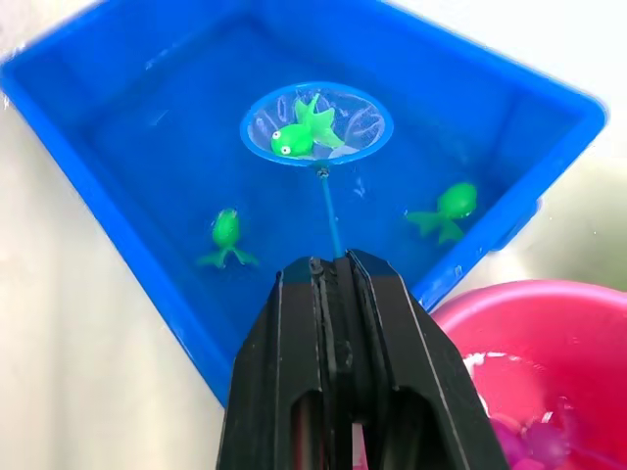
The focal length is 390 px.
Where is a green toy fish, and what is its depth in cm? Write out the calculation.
Position in the image: (292, 141)
Opposite edges: (272, 135), (333, 118)
Apparent size = √((333 - 272)² + (135 - 118)²) = 63 px
Real size ≈ 3.3 cm
Depth = focal length × real size / apparent size = 390 × 3.3 / 63 = 20.4 cm
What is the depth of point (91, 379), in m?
0.216
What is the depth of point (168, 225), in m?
0.226
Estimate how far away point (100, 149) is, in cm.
26.6
